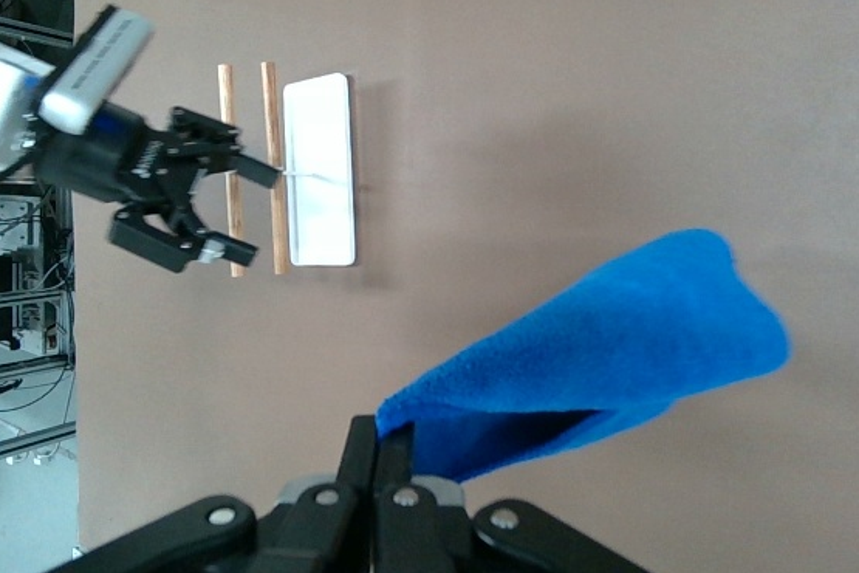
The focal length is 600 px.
I need the width of the blue towel seen at (663,325).
(A) 43.3cm
(B) 4.5cm
(C) 20.4cm
(D) 9.6cm
Answer: B
